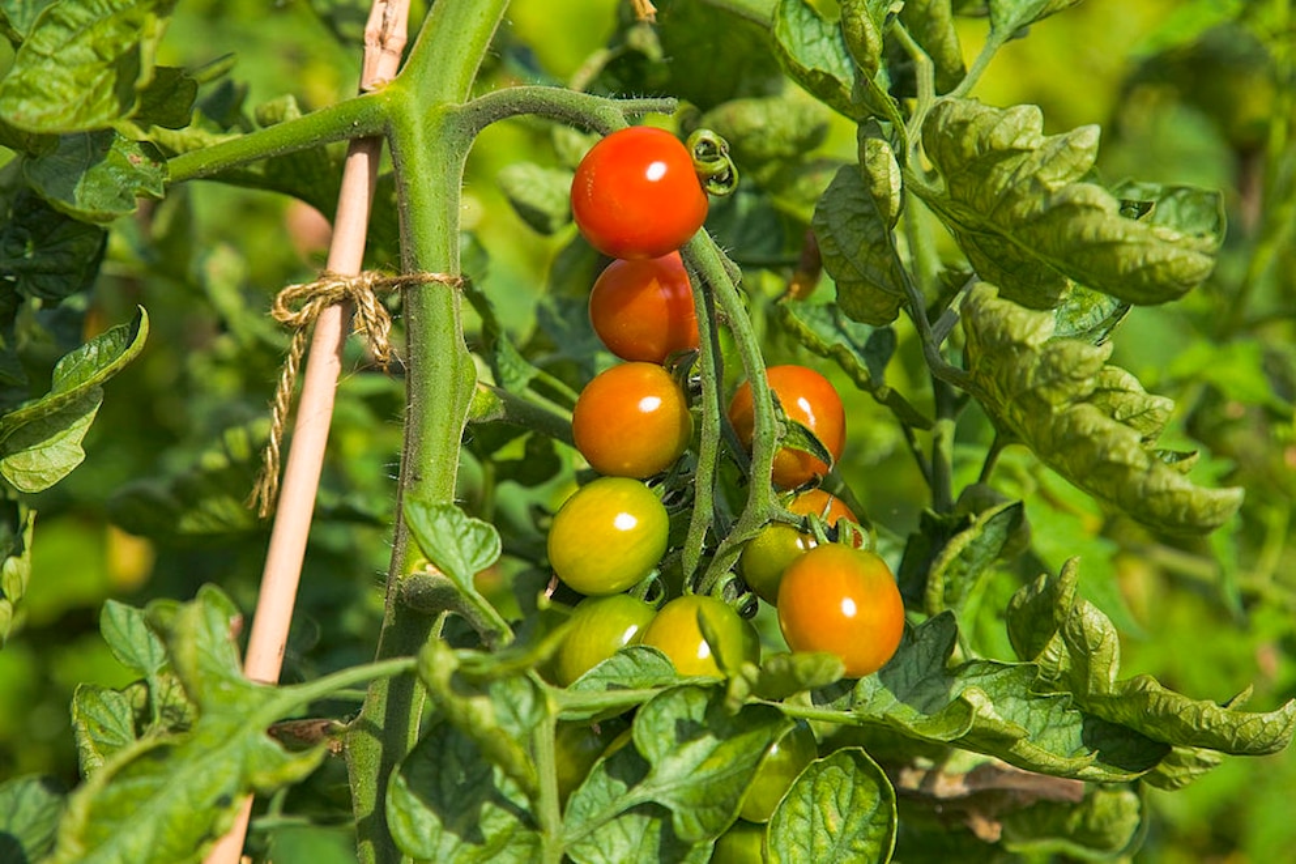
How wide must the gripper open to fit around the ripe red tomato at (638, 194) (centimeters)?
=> 2.7 cm.
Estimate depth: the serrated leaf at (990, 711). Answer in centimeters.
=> 41.5 cm.
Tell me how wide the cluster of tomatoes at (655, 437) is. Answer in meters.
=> 0.065 m.
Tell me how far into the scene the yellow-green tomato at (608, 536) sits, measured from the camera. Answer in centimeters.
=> 43.2 cm.
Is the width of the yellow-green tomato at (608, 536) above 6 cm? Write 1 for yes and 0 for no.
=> 0
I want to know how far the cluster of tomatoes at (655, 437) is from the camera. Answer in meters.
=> 0.448 m.
